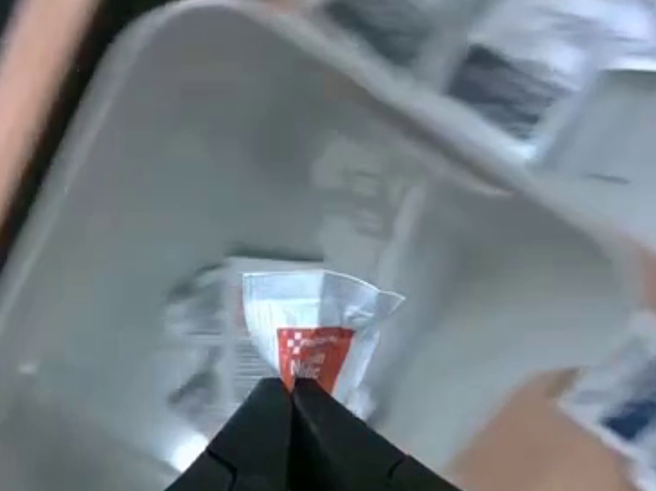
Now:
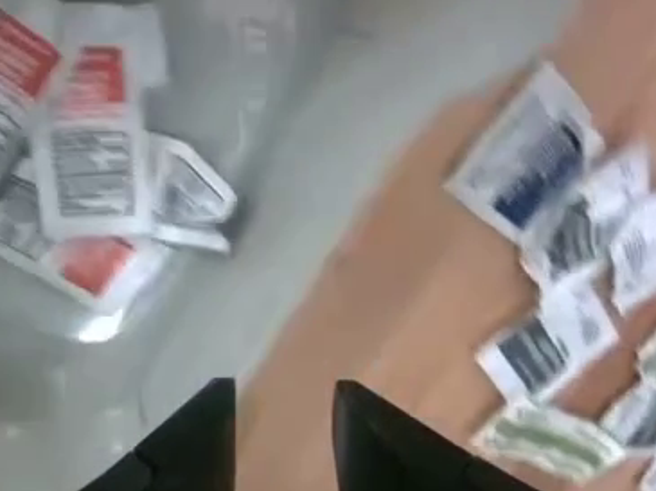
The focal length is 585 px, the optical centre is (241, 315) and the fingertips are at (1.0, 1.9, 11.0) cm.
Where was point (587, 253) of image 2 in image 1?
out of view
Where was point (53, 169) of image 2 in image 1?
[234, 370]
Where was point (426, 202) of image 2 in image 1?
[536, 414]
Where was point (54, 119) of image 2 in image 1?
[243, 336]
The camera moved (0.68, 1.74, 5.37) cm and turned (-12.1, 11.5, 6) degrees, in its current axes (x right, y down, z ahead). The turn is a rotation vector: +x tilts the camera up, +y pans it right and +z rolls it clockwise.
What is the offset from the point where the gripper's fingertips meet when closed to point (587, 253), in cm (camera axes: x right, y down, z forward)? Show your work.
Match in image 1: out of view, so can't triangulate
Estimated depth ≈ 22.7 cm
Right of the camera ≈ 13.6 cm
Down from the camera ≈ -2.4 cm
Offset = (right, down, depth) - fingertips = (13.6, -2.4, 22.7) - (1.0, 1.9, 11.0) = (12.6, -4.3, 11.7) cm
Is that point where the fingertips would close? no
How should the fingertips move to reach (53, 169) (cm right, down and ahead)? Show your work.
Match in image 1: (234, 370)
Lens distortion: small
With the camera's turn undone = (234, 370) rotated by (12.1, -11.5, -6) degrees = (114, 252)
Shift in y = 252 - 169 = 83 px
Pixels from centre = 252 - 315 = -63 px
Depth = (focal length * move down - pixels from centre * move ahead) / shift = (585 * 1.74 - (-63) * 5.37) / 83 = (1017.9 - (-338.31)) / 83 = 1356.21 / 83 = 16.3 cm
Right of the camera = (x - centre x) * depth / focal length = (53 - 241) * 16.3 / 585 = -5.2 cm
Down from the camera = (y - centre y) * depth / focal length = (169 - 315) * 16.3 / 585 = -4.1 cm
Offset = (right, down, depth) - fingertips = (-5.2, -4.1, 16.3) - (1.0, 1.9, 11.0) = (-6.2, -6.0, 5.3) cm
Is that point where the fingertips would close? no
